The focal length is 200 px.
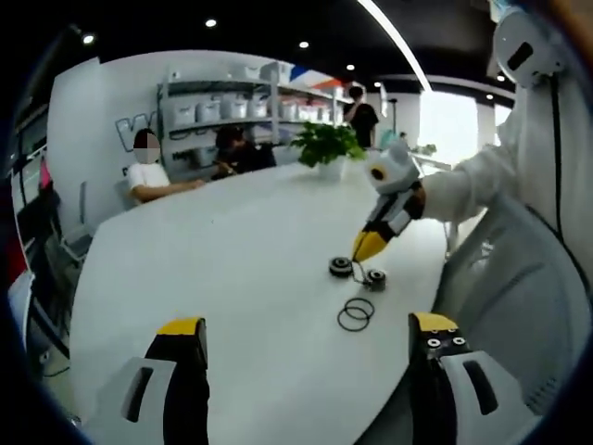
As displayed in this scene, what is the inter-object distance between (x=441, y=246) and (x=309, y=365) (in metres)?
0.40

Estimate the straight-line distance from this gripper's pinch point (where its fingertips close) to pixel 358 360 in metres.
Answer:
0.14

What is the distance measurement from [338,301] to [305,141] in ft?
2.65

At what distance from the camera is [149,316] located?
0.737 ft

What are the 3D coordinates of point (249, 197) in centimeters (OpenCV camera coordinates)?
(-20.8, -11.5, 74.8)

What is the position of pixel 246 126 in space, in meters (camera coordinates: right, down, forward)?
(-0.830, -1.471, 2.529)

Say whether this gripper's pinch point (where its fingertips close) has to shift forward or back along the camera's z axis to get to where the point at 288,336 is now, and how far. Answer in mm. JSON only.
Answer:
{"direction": "forward", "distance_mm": 108}

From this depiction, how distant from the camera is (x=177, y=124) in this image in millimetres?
1507

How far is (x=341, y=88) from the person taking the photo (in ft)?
10.06

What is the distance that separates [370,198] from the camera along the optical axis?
27.42 inches

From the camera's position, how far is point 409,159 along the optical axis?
0.818 feet

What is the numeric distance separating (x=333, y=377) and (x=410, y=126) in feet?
18.13

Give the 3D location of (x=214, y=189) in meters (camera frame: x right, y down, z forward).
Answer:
(-0.440, -0.188, 0.901)

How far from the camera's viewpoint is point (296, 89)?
240.8cm

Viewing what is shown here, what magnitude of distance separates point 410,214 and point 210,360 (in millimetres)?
334

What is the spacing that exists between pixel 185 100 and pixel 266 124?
4.265ft

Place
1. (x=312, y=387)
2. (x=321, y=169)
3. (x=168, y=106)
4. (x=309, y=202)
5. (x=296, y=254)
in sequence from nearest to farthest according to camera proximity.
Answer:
(x=312, y=387) → (x=296, y=254) → (x=309, y=202) → (x=321, y=169) → (x=168, y=106)

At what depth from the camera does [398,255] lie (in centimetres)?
37.4

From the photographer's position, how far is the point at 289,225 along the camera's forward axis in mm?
512

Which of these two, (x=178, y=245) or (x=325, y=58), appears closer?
(x=178, y=245)

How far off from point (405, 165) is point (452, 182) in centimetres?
11.1

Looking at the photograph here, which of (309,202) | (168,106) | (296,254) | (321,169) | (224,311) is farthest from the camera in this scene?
(168,106)

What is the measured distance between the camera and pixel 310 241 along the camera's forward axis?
43.7 centimetres

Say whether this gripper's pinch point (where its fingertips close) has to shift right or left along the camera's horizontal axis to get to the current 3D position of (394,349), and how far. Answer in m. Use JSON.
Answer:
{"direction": "right", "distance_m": 0.111}

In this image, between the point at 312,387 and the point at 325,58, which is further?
the point at 325,58

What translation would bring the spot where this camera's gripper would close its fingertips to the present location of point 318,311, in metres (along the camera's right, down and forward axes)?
(0.019, 0.061, 0.147)

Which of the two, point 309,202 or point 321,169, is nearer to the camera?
point 309,202
